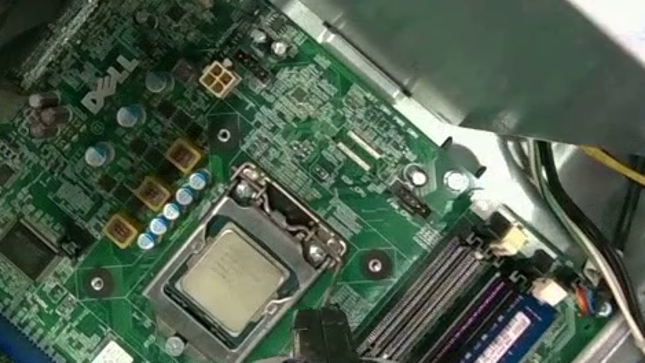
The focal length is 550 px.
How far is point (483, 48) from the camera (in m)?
0.102
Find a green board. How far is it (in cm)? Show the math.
Pixel: (301, 117)
Edges: (57, 361), (319, 46)
Span in pixels = √((319 − 57)² + (361 − 46)²) = 410 px
Actual span ≈ 16.0 cm
Distance from the camera = focal length × actual span / span in pixels = 550 × 16.0 / 410 = 21.5 cm
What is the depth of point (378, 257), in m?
0.207
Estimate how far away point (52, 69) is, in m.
0.210
